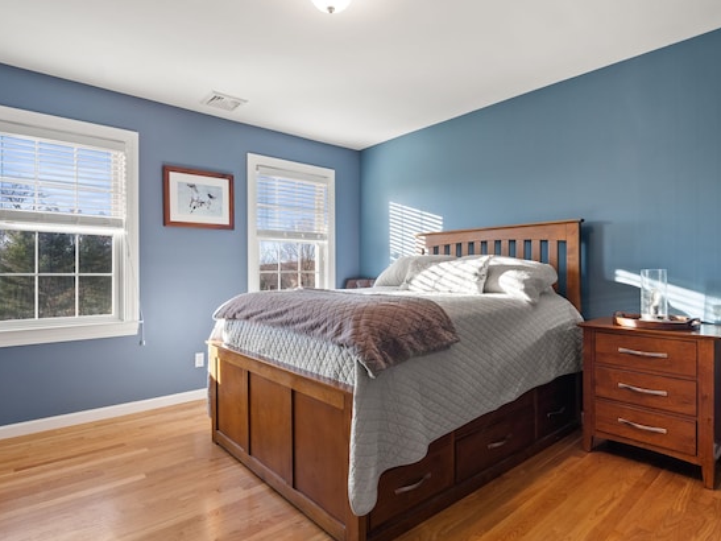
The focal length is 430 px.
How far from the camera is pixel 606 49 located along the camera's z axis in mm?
2624

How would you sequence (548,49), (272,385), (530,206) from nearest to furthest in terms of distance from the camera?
(272,385) < (548,49) < (530,206)

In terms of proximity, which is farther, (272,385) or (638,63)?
(638,63)

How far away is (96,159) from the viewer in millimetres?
3021

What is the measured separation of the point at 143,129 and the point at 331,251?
202 centimetres

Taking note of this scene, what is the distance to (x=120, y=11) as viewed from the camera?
2.12m

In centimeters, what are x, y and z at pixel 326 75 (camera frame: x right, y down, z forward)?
(-23, -132, 290)

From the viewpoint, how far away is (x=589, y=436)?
247cm

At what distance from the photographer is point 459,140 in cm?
370

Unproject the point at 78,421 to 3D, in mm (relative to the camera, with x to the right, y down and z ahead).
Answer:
(-1949, 1043, 2872)

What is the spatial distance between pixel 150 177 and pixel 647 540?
359 centimetres

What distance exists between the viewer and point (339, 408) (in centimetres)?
161

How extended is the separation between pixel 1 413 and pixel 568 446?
3.50 meters

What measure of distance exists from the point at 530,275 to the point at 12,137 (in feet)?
11.1

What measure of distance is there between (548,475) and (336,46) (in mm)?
2612

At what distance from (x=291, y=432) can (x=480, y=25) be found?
7.51 feet

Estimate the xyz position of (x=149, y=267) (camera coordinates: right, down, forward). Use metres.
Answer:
(-1.63, -0.02, 3.24)

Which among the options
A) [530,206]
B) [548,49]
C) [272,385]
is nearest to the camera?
[272,385]

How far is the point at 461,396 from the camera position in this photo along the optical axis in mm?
1857

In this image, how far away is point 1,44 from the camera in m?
2.41

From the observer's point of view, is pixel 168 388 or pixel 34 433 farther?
pixel 168 388

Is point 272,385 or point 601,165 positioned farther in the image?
point 601,165

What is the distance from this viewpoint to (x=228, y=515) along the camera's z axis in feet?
5.92
